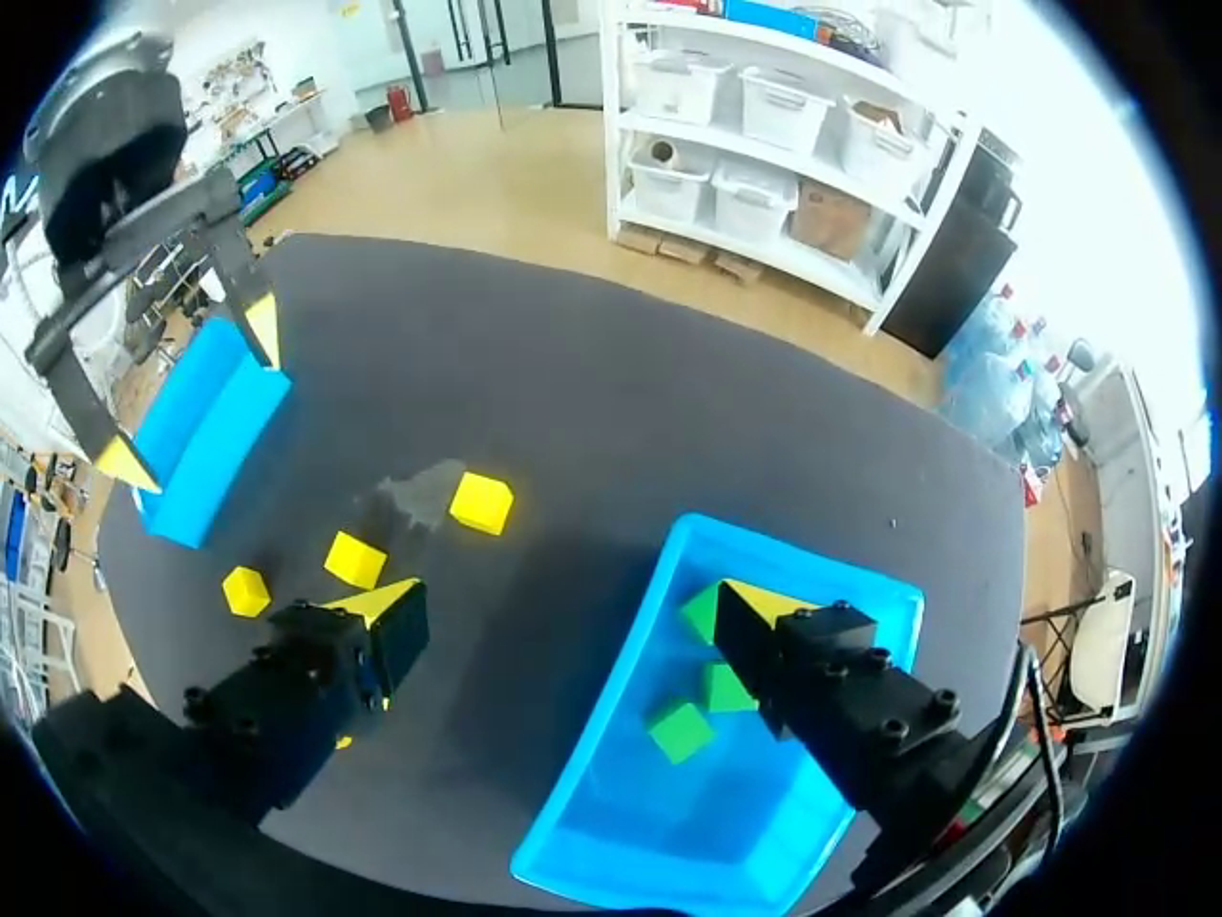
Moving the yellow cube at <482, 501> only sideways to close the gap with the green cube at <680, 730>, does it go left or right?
Right.
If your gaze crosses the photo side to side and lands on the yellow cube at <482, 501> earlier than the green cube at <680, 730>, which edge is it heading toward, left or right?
Right.
